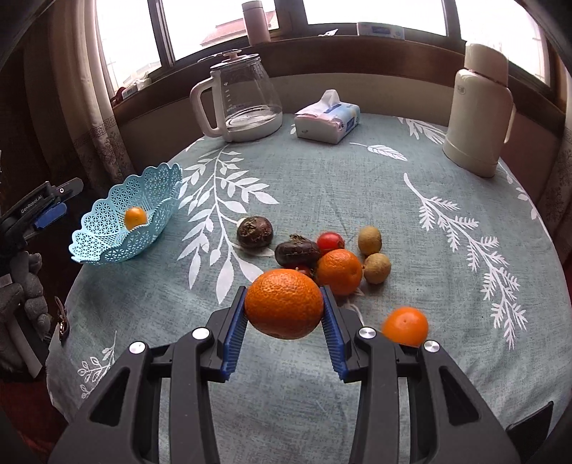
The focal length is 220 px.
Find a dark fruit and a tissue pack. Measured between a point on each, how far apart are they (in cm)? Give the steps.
Dark fruit: at (255, 232), depth ≈ 22.8 cm
Tissue pack: at (326, 121), depth ≈ 35.3 cm
Gap in the image plane ≈ 22.9 cm
Depth gap = 35.3 - 22.8 = 12.5 cm
Distance = √(gap in the image plane² + depth gap²) = √(22.9² + 12.5²) = 26.1 cm
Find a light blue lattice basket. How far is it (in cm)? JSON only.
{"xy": [102, 240], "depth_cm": 26.2}
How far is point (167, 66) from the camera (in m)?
0.609
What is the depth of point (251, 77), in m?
0.365
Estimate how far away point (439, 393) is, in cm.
4.1
